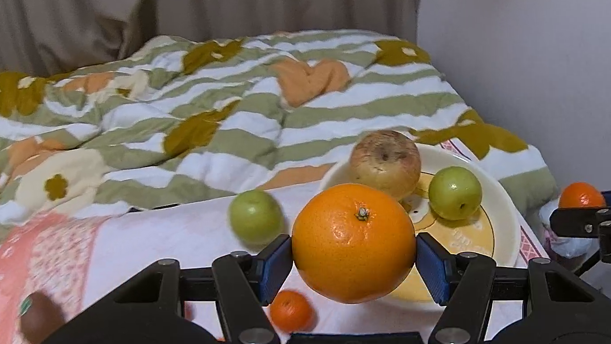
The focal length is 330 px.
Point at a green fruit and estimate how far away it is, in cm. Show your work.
Pixel: (456, 189)
Edges: (455, 166), (455, 220)
Size in the image = 220 − 166 = 54 px
True size ≈ 5.3 cm
Depth = focal length × true size / size in the image = 330 × 5.3 / 54 = 32.4 cm
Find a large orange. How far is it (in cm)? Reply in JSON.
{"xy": [351, 236], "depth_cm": 12.7}
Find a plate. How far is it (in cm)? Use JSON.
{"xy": [490, 232], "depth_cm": 32.0}
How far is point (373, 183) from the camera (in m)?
0.306
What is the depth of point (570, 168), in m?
0.712
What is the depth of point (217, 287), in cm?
8.4
